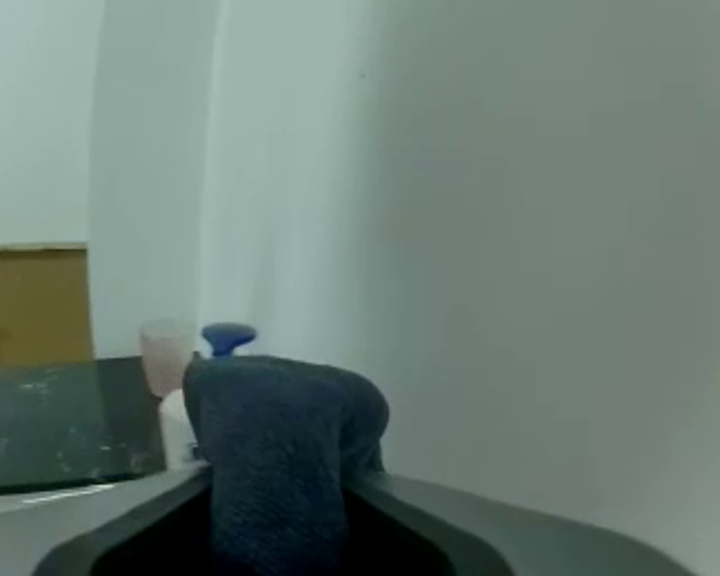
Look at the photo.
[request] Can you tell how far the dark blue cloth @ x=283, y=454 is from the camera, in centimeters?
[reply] About 8.2 centimeters
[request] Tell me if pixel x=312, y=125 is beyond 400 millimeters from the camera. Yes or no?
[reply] No
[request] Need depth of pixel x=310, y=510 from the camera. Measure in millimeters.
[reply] About 78 millimeters
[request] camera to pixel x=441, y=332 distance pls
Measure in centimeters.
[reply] About 17.7 centimeters
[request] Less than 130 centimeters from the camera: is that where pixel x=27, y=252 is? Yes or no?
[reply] Yes
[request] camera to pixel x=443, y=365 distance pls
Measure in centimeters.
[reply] About 17.6 centimeters
